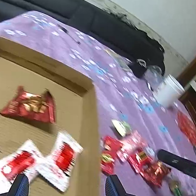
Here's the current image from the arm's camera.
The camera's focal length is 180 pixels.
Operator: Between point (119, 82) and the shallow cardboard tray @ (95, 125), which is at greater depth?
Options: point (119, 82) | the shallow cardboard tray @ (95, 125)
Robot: point (119, 82)
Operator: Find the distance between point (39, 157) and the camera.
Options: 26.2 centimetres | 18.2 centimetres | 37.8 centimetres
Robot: 18.2 centimetres
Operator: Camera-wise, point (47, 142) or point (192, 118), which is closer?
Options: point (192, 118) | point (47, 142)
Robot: point (47, 142)
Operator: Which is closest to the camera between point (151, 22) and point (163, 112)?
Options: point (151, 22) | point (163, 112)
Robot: point (163, 112)
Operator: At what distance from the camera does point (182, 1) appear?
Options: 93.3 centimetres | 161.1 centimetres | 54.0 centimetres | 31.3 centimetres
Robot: 161.1 centimetres
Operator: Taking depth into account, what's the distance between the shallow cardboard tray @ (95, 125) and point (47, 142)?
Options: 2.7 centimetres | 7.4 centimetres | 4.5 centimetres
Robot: 7.4 centimetres
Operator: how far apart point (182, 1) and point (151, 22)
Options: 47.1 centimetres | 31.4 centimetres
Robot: 47.1 centimetres
